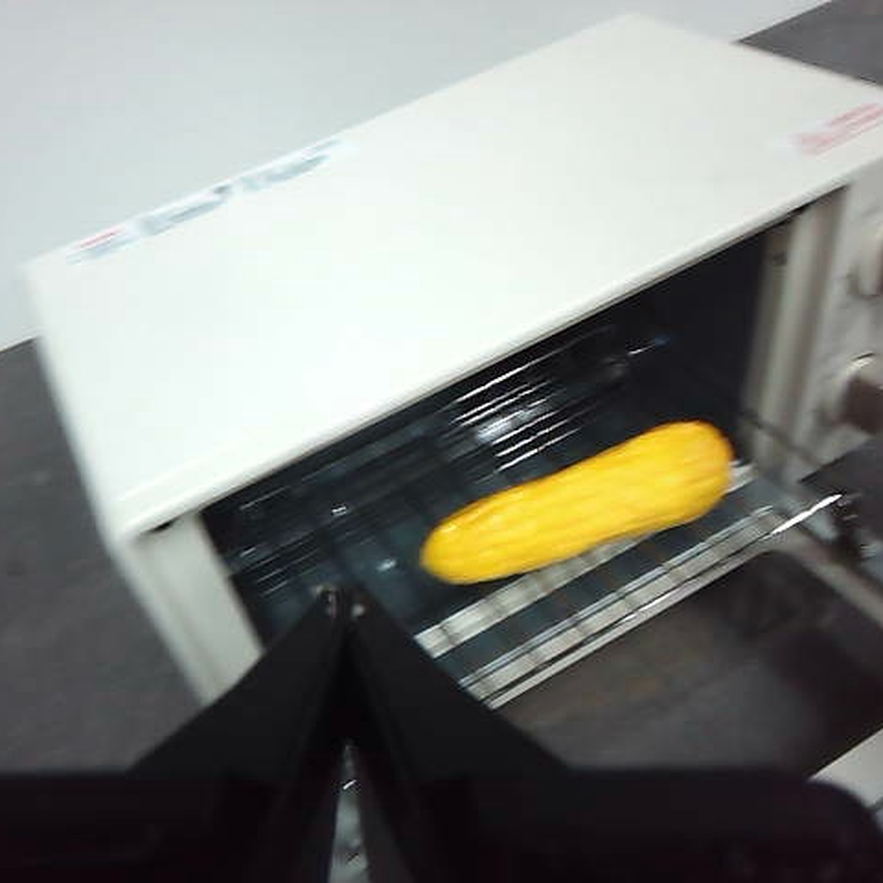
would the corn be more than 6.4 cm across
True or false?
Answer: false
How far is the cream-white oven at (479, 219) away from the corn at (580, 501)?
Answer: ~12.2 cm
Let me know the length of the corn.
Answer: I'd say 13.5 cm.
